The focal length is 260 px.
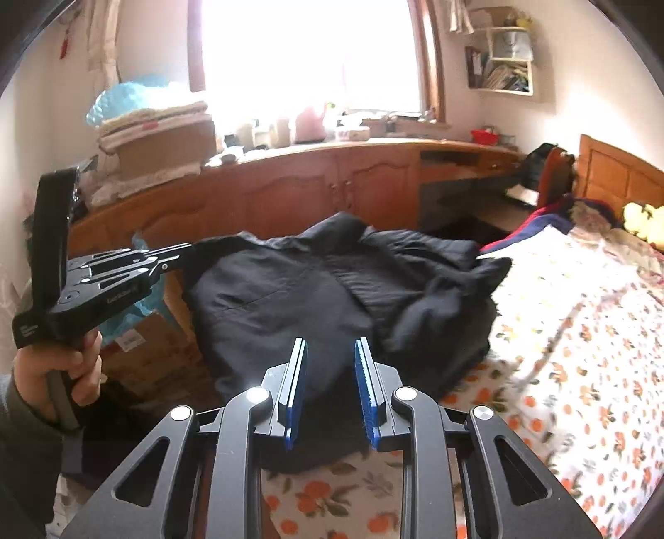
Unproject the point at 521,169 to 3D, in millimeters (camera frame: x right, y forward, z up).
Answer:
(1340, 1317, 798)

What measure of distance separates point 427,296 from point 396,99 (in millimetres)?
1633

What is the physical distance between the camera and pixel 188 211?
26.52 inches

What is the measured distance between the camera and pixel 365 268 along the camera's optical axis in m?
0.286

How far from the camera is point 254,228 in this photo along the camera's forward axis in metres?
0.811

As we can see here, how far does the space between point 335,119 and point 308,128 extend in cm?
15.7

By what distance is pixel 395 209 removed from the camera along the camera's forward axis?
1040 millimetres

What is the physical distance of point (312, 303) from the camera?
228mm

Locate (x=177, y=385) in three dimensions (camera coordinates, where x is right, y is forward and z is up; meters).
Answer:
(-0.426, 0.563, -0.283)

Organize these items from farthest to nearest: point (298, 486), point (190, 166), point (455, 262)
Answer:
point (190, 166)
point (455, 262)
point (298, 486)

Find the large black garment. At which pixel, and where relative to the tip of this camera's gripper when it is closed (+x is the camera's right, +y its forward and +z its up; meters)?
(290,298), offset (-0.040, 0.101, 0.021)

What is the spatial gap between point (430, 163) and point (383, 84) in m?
0.734

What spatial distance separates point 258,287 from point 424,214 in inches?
43.48

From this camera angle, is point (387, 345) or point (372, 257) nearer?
point (387, 345)

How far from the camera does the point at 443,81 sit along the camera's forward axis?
3.982 feet

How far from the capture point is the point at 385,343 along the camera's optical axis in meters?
0.212

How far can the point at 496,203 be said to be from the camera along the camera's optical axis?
3.674 feet

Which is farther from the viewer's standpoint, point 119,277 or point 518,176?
point 518,176
